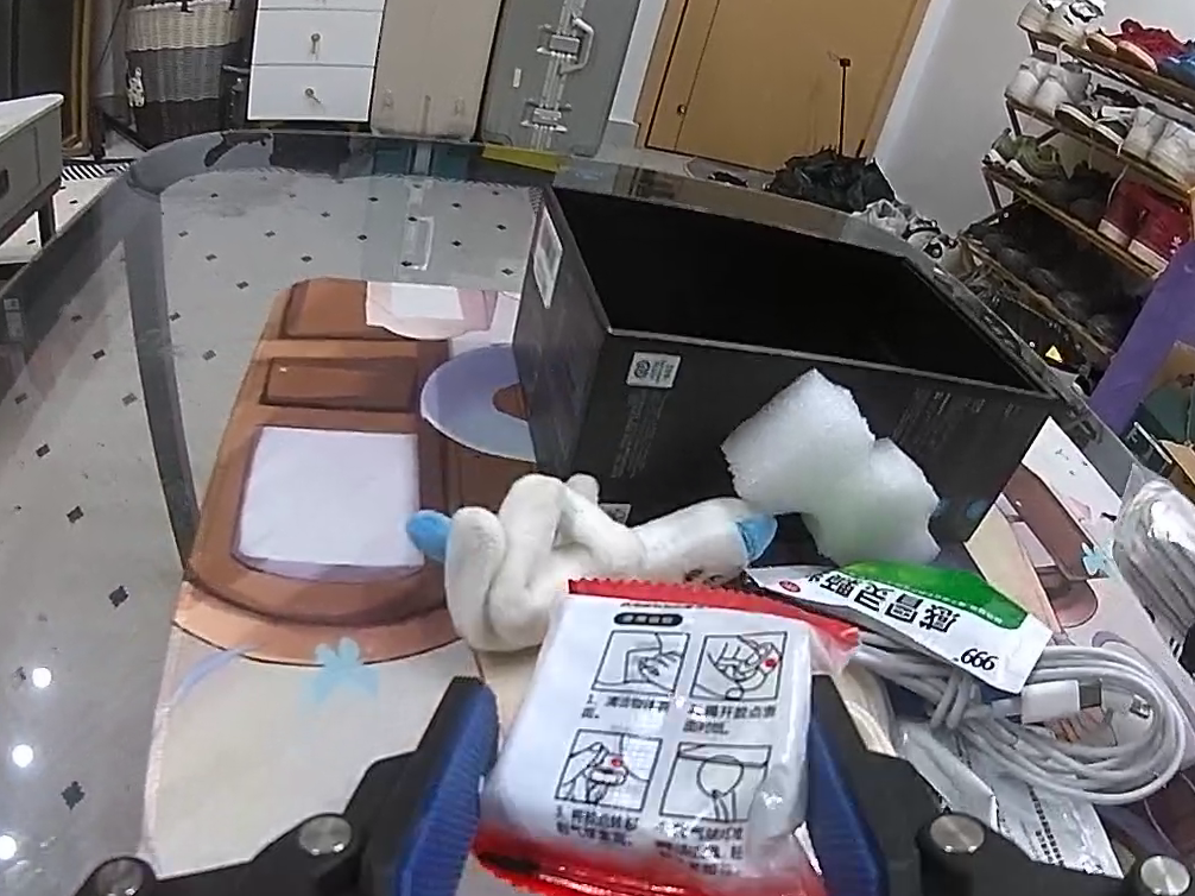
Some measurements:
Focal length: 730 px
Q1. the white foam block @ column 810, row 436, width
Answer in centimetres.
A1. 2.7

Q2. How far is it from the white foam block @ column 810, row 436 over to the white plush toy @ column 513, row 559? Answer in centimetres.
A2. 8.6

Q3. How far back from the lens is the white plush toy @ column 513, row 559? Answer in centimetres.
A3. 17.0

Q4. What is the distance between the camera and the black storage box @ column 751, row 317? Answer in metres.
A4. 0.308

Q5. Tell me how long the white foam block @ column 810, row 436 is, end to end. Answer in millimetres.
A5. 42

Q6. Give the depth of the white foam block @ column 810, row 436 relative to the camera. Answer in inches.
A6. 7.7

